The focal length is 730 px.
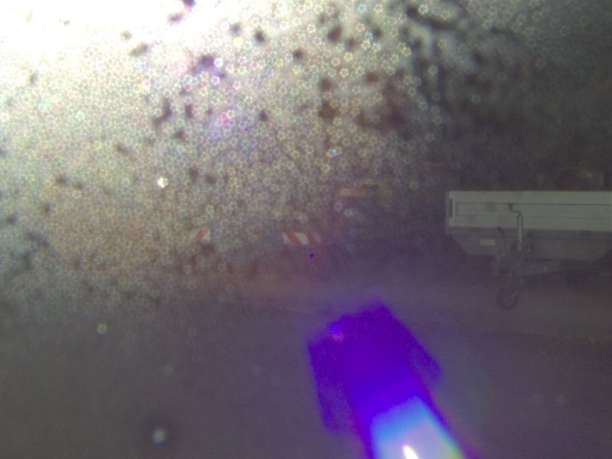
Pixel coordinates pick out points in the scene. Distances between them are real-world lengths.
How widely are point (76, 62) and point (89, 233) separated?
37.8 ft

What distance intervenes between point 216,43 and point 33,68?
7.15 meters

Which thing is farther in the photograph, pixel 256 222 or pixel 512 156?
pixel 512 156

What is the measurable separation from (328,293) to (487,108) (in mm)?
14173

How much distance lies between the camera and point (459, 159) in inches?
659

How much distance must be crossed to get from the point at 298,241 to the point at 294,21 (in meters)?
9.02

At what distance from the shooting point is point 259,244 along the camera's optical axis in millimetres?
9248

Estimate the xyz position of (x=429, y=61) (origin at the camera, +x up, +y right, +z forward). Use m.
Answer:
(4.42, 3.36, 19.81)

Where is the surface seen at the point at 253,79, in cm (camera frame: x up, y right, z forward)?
(462, -168, 2291)

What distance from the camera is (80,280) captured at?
9490 millimetres

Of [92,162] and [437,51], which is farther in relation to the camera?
[437,51]

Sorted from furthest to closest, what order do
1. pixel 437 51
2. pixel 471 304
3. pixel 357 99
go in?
1. pixel 357 99
2. pixel 437 51
3. pixel 471 304

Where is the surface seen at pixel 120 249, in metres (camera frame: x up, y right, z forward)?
(-0.29, -2.84, 11.02)

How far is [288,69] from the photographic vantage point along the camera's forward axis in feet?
68.5

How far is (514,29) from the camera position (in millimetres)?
16544

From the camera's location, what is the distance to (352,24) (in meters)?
16.7

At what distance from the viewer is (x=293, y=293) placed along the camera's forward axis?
27.6 ft

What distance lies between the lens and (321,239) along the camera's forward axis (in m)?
9.07

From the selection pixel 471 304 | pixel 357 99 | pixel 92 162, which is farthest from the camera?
pixel 357 99

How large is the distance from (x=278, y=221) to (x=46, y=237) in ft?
14.0

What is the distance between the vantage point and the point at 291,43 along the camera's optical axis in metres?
18.4

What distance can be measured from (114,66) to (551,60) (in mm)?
12474

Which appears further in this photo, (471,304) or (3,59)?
(3,59)
